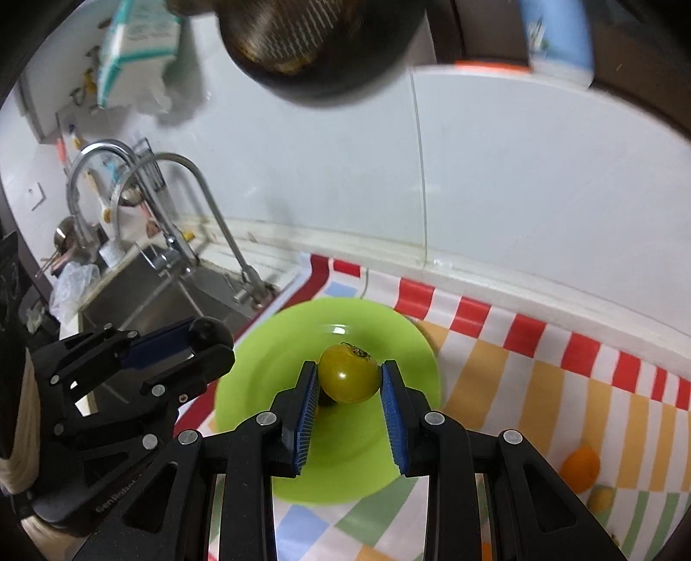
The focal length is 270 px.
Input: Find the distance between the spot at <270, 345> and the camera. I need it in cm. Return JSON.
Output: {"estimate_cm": 28.6}
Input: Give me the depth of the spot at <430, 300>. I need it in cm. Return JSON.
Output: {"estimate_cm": 28.9}
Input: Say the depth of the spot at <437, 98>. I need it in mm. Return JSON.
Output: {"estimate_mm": 161}
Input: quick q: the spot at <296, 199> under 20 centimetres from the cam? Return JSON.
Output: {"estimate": false}
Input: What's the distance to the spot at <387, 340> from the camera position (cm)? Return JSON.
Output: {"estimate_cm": 26.3}
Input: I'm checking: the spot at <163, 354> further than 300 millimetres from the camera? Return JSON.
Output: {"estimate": false}
